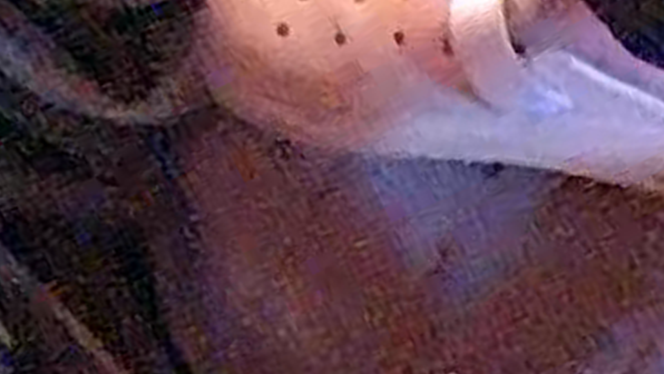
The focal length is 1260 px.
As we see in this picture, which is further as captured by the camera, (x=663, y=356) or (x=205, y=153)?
(x=205, y=153)

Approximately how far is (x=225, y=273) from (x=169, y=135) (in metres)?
0.07

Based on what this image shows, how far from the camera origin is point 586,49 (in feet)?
1.52

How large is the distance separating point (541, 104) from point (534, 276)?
0.09 metres

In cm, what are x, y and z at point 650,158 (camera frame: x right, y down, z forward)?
(12.3, -1.1, 49.4)

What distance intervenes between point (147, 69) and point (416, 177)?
13.6 centimetres

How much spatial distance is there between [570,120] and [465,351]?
0.12 metres

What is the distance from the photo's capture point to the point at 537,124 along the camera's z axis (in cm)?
48.8

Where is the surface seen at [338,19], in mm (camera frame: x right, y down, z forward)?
(2, -66, 497)

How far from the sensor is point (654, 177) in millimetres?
503

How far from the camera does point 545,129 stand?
0.49 m

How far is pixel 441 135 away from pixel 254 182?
10.5cm

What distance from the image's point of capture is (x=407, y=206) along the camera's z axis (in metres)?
0.55

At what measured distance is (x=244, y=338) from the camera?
597 mm

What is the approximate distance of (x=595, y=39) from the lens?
1.522 feet

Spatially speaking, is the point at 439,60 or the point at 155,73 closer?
the point at 439,60

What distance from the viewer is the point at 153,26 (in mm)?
594

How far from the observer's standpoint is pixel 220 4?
51.6 cm

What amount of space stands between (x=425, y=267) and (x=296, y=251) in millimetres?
61

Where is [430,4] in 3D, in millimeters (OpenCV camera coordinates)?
(37, -69, 482)
